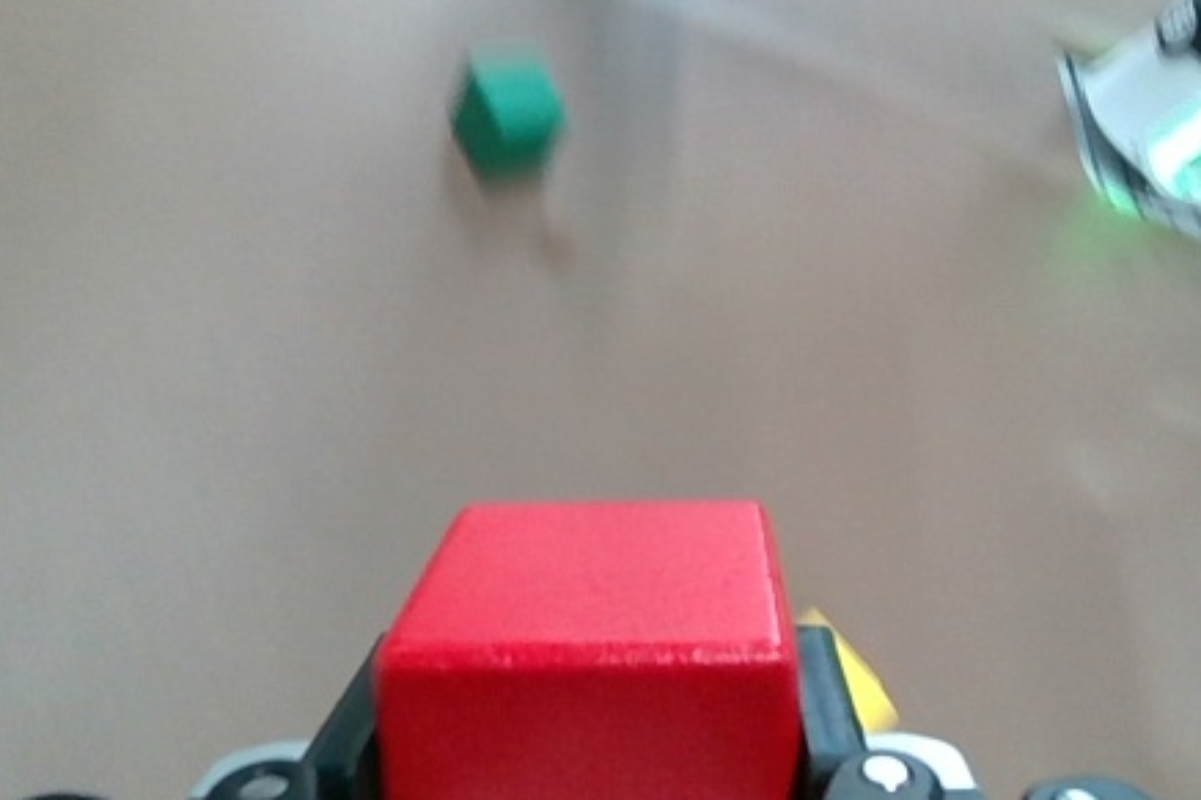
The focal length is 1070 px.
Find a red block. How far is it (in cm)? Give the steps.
Pixel: (589, 669)
Endpoints: (380, 716), (798, 716)
Size in the image = 798 - 380 = 418 px
Physical size ~ 4.7 cm
Distance from the camera = focal length * physical size / size in the image = 1070 * 4.7 / 418 = 12.0 cm
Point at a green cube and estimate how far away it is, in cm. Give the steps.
Pixel: (509, 105)
Endpoints: (454, 112), (562, 112)
Size in the image = 562 - 454 = 108 px
Physical size ~ 6.8 cm
Distance from the camera = focal length * physical size / size in the image = 1070 * 6.8 / 108 = 67.4 cm
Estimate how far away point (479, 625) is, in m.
0.123
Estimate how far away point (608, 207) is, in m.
0.700
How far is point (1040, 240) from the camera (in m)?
0.876
